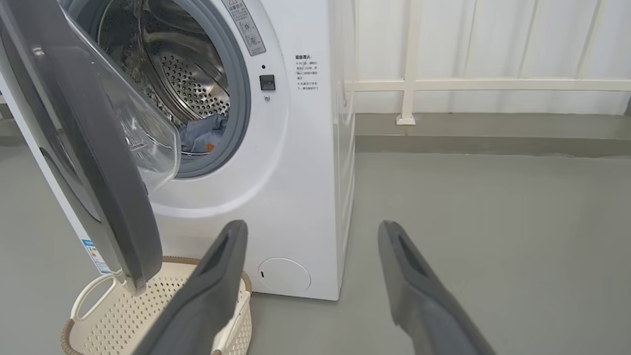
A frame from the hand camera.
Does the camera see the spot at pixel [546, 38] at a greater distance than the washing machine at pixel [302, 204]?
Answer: Yes.
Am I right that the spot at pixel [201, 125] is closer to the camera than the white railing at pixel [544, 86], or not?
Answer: Yes.
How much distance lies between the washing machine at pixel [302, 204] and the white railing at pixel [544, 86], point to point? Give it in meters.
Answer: 1.055
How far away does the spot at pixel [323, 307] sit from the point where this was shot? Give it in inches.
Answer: 25.7
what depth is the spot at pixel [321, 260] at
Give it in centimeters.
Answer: 58.7
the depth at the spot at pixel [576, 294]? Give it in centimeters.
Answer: 64.8
